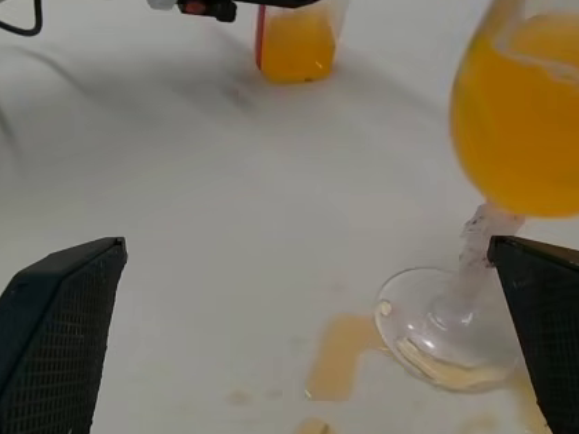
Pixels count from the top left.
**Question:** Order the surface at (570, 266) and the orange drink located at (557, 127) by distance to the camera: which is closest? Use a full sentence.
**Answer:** Between the surface at (570, 266) and the orange drink located at (557, 127), the one more in the foreground is the surface at (570, 266).

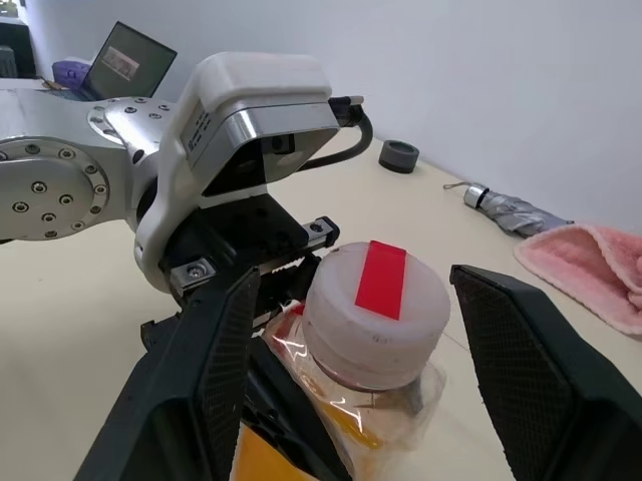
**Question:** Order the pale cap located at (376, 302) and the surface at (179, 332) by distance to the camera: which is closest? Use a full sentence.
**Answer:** Between the pale cap located at (376, 302) and the surface at (179, 332), the one more in the foreground is the surface at (179, 332).

